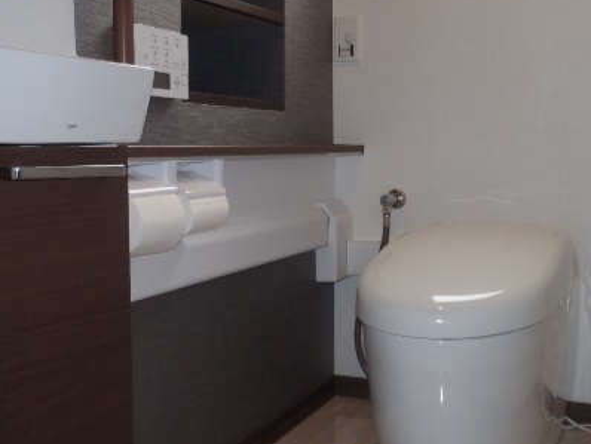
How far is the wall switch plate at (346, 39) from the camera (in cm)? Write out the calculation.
Opposite edges: (346, 16), (346, 62)
True span: about 12.3 cm
Apparent span = 62 - 16 = 46 px
Focal length: about 770 px
Distance from the camera = focal length * true span / apparent span = 770 * 12.3 / 46 = 205.9 cm
